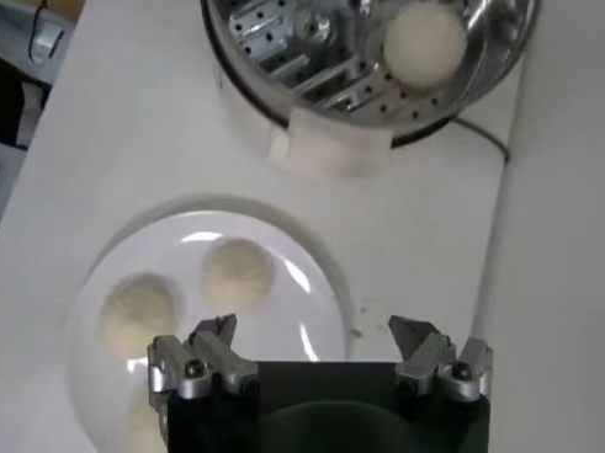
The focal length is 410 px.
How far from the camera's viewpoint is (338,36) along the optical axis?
0.394 meters

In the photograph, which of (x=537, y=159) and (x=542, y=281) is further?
(x=537, y=159)

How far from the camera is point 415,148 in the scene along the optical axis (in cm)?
54.9

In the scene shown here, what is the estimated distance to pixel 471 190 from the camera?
551 mm

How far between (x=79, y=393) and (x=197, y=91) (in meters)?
0.378

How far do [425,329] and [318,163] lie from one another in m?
0.176

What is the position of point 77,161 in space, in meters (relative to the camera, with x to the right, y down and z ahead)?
(-0.270, -0.077, 0.483)

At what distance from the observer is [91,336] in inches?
17.48

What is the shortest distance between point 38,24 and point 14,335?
94.2 cm

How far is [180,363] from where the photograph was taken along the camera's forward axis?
149mm

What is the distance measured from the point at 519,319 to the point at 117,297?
446 mm

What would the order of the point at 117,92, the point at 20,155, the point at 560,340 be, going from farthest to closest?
the point at 20,155 → the point at 117,92 → the point at 560,340

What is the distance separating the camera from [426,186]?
0.543m

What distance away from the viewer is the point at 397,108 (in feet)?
1.301

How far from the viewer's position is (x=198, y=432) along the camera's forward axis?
13.0 centimetres

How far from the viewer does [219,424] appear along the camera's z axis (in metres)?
0.131

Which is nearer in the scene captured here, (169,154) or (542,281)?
(542,281)

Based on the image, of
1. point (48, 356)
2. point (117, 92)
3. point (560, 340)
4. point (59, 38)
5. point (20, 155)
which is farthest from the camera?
point (59, 38)

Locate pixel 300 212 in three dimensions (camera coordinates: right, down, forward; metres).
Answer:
(-0.003, -0.018, 0.515)

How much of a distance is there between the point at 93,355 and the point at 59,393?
5.8 centimetres

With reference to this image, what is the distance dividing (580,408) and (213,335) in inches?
14.25

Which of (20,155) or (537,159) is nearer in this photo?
(537,159)

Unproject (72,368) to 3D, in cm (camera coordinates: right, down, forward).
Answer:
(-25.0, 15.4, 43.4)
